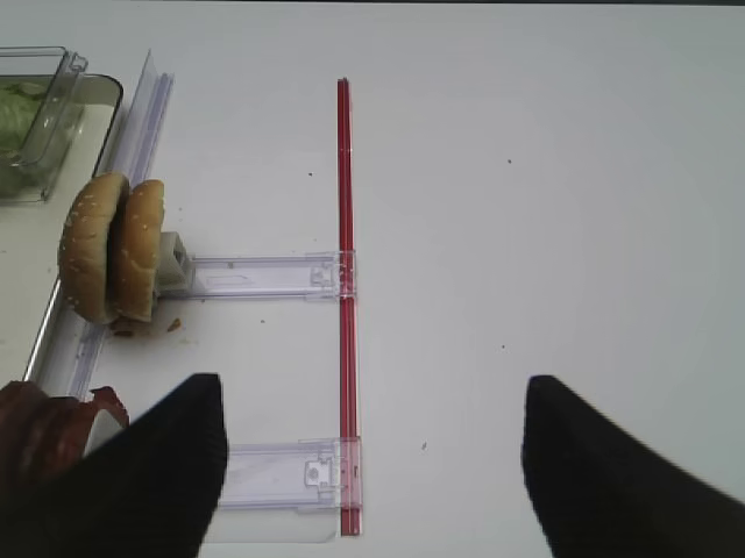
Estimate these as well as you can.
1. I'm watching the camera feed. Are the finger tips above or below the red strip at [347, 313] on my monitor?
The finger tips appear below the red strip at [347, 313] in the picture.
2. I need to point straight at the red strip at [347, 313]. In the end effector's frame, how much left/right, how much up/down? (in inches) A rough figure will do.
You'd move 1 inch left and 4 inches down.
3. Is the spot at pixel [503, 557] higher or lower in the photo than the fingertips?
The spot at pixel [503, 557] is lower in the photo.
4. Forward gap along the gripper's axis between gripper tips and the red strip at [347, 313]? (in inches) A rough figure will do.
10 inches in the pointing direction.
